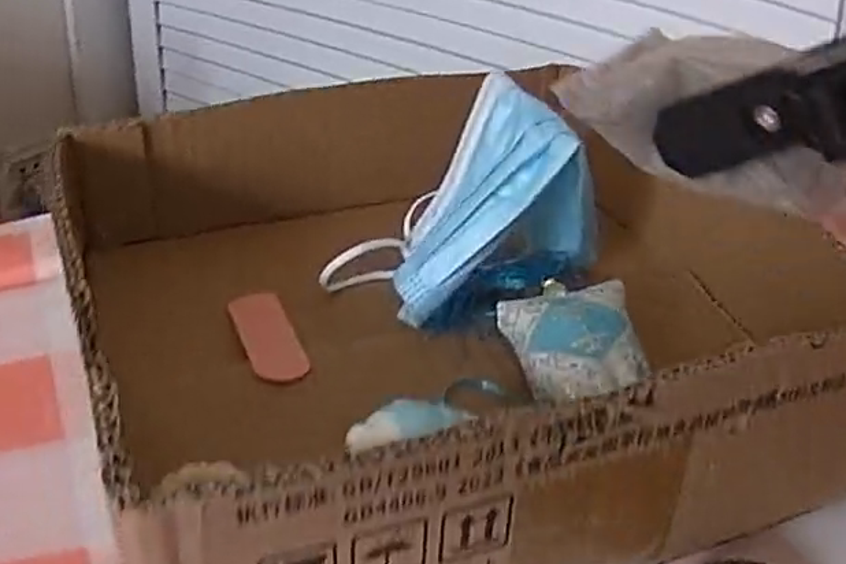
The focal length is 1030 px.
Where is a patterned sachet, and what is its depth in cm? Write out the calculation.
Position in the image: (567, 347)
Endpoints: (516, 357), (633, 328)
Size in the image = sqrt((633 - 516)^2 + (357 - 328)^2) = 121 px
True size: about 4.2 cm
Distance from the camera = focal length * true size / size in the image = 1030 * 4.2 / 121 = 35.8 cm
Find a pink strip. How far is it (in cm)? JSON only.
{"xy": [268, 336], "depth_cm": 38.3}
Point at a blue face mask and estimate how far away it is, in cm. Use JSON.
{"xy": [505, 210], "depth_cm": 35.6}
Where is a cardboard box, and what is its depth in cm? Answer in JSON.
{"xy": [492, 538], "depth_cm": 26.6}
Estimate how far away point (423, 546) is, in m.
0.260
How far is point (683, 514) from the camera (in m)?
0.287
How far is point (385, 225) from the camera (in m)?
0.465
